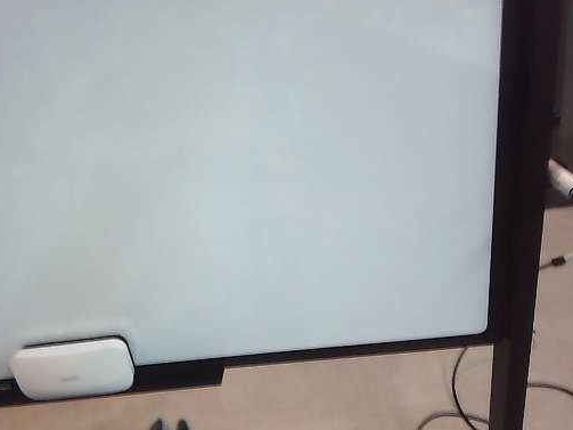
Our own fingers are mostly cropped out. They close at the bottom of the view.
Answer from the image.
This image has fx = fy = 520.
> Relative to where the hand is now, is the whiteboard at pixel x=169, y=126 left or right?
left
> I need the approach-axis distance from the fingertips to the whiteboard.
36.8 cm
